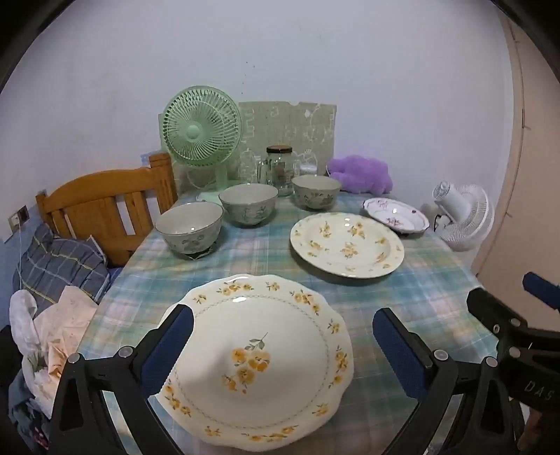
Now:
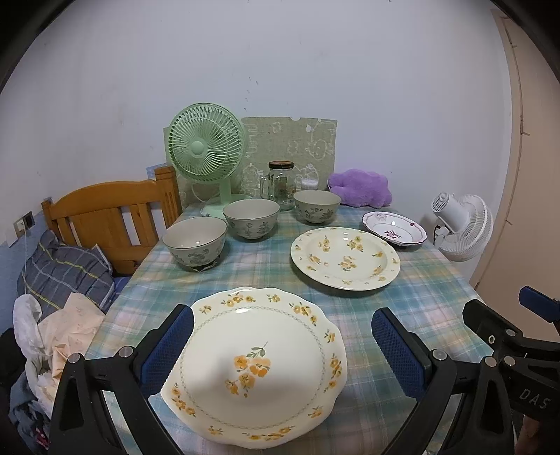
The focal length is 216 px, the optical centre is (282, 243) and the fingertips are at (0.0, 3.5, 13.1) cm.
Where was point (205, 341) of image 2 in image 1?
[200, 333]
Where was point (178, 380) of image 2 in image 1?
[172, 377]
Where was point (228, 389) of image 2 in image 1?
[226, 385]
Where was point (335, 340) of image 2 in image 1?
[339, 330]
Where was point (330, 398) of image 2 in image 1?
[336, 394]
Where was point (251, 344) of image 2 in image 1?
[249, 336]
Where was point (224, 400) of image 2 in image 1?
[221, 397]
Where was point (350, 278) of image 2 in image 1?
[353, 265]
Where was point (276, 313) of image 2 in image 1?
[276, 302]
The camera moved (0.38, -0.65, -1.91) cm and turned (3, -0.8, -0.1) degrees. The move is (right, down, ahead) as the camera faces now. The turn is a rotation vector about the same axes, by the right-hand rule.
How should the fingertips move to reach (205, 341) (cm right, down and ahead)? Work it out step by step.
Match in image 1: (200, 333)
Lens distortion: too large to triangulate
Estimated depth ~ 24.7 cm
Right of the camera ~ -10.0 cm
Down from the camera ~ 12.7 cm
Offset = (right, down, depth) - fingertips = (-10.0, 12.7, 24.7) - (0.0, 3.5, 13.1) = (-10.0, 9.2, 11.6) cm
Between the fingers? no
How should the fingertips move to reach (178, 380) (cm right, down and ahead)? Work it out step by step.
Match in image 1: (172, 377)
Lens distortion: too large to triangulate
Estimated depth ~ 18.8 cm
Right of the camera ~ -11.8 cm
Down from the camera ~ 15.6 cm
Offset = (right, down, depth) - fingertips = (-11.8, 15.6, 18.8) - (0.0, 3.5, 13.1) = (-11.8, 12.1, 5.7) cm
Between the fingers? no
